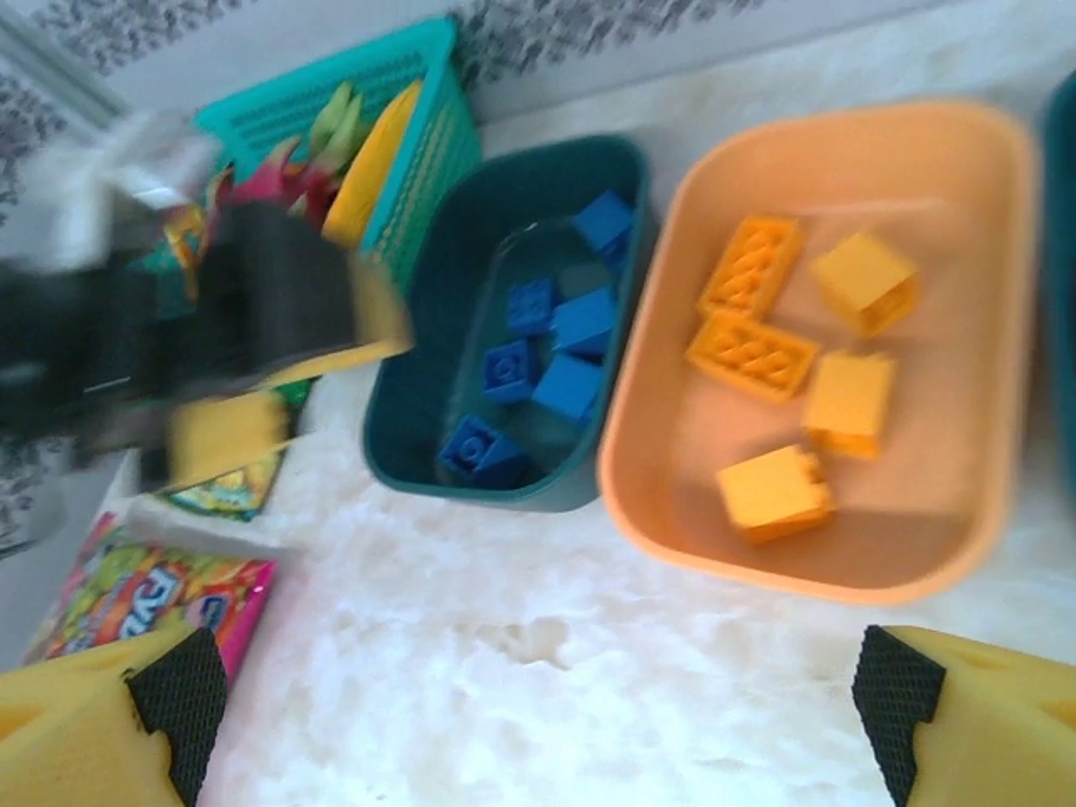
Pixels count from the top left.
From end to end, how long is the orange lego near x=742, y=352?
1: 6.4 cm 2: 3.5 cm
Answer: 1
So how far away from us is the orange tub in this picture?
1: 12.0 cm 2: 20.2 cm 3: 57.0 cm 4: 34.0 cm
Answer: 4
Not the length, the width: how wide is the orange tub?
1: 69.0 cm 2: 8.3 cm 3: 16.9 cm 4: 34.1 cm
Answer: 3
